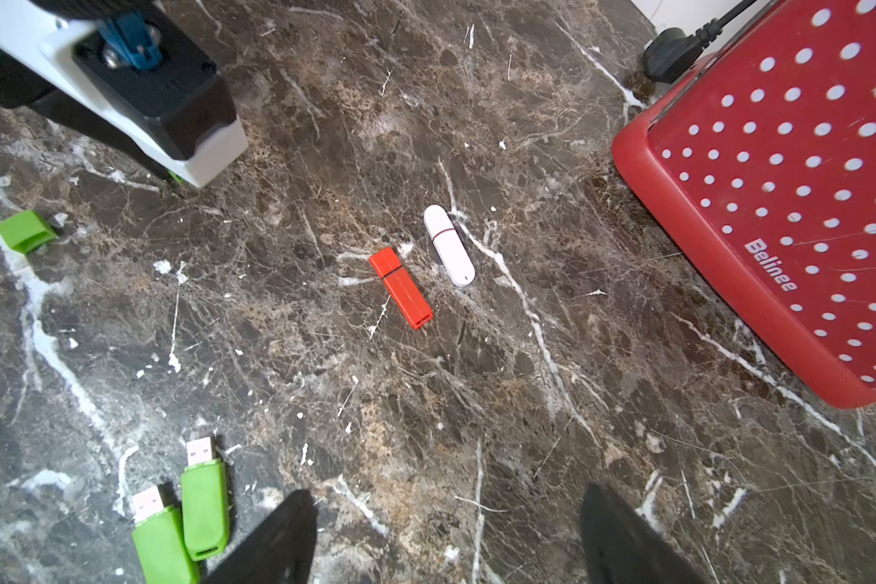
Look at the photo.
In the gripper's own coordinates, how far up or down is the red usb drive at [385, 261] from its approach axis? up: 0.4 inches
